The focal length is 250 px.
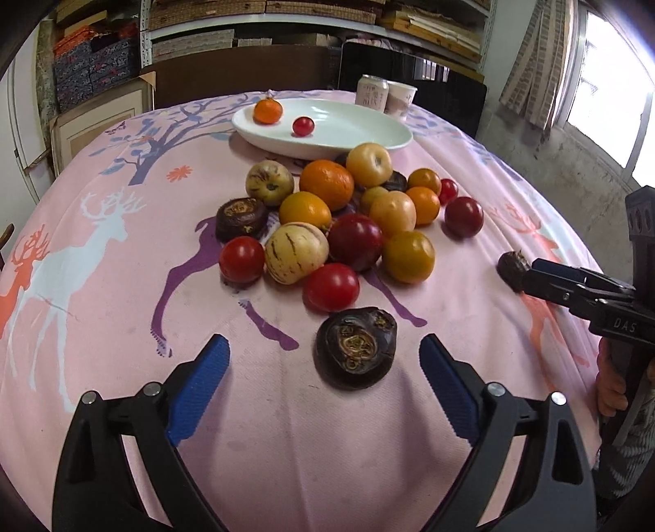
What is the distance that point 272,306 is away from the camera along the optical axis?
15.4cm

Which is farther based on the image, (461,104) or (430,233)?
(461,104)

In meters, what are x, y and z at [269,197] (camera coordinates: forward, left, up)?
(0.196, 0.044, 0.058)

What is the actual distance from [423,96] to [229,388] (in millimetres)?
1621

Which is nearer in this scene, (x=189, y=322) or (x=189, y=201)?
(x=189, y=322)

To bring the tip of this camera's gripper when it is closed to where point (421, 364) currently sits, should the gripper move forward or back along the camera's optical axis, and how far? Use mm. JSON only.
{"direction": "back", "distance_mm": 21}

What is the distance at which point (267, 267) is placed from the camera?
0.150 metres

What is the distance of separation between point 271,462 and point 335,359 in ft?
0.208

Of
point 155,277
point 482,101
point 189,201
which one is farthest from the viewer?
point 482,101

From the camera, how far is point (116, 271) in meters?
0.150

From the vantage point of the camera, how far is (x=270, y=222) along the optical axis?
20.1cm

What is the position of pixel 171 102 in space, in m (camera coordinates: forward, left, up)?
(0.798, 0.690, 0.762)

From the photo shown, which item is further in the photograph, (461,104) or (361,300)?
(461,104)

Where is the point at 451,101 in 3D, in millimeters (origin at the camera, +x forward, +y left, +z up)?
(1173, -806, 1062)

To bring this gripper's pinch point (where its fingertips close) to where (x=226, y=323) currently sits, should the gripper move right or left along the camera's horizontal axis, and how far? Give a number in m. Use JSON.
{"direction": "left", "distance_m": 0.059}

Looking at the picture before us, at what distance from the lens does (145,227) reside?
0.184 meters

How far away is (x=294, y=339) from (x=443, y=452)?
0.111m

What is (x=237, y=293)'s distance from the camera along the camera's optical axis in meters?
0.157

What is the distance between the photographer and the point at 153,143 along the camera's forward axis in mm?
299

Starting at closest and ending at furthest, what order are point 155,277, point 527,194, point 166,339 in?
point 166,339, point 155,277, point 527,194

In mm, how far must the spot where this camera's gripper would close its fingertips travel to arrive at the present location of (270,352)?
32

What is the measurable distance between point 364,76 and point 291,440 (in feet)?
1.893

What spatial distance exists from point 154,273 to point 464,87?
68.98 inches

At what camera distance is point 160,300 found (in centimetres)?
14.4

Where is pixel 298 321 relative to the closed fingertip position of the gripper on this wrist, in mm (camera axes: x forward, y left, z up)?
(19, 15, 3)

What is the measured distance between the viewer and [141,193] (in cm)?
21.5

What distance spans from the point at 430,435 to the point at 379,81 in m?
0.557
